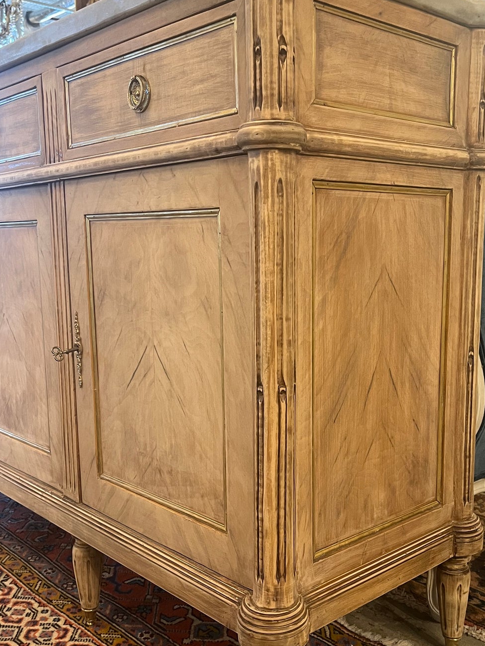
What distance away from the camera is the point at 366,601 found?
3.59 feet

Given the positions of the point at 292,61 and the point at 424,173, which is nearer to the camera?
the point at 292,61

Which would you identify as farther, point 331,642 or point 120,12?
point 331,642

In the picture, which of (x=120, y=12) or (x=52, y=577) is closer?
(x=120, y=12)

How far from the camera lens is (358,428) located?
1.08 metres

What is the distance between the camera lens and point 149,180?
1110 mm

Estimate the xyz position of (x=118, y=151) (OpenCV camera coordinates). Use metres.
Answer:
(-0.20, -0.28, 1.16)

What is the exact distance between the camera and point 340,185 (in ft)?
3.26

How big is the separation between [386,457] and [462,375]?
0.75 ft

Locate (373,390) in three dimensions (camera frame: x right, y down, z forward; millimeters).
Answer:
(207, 107, 1090)

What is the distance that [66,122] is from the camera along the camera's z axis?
1295 millimetres

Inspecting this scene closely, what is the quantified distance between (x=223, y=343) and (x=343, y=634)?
728 mm

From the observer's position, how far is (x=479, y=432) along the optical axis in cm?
147

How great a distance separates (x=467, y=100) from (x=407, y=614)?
1.02 meters

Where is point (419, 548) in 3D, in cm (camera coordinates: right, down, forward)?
(31, 39, 118)

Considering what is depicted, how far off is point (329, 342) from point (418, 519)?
403 millimetres

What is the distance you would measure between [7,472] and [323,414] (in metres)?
0.91

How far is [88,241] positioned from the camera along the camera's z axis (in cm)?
127

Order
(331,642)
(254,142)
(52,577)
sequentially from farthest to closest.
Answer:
(52,577) > (331,642) > (254,142)

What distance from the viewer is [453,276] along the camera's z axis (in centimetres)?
120

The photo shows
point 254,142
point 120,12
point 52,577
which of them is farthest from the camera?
point 52,577

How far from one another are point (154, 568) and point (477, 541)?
593mm

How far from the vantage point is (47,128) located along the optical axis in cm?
135
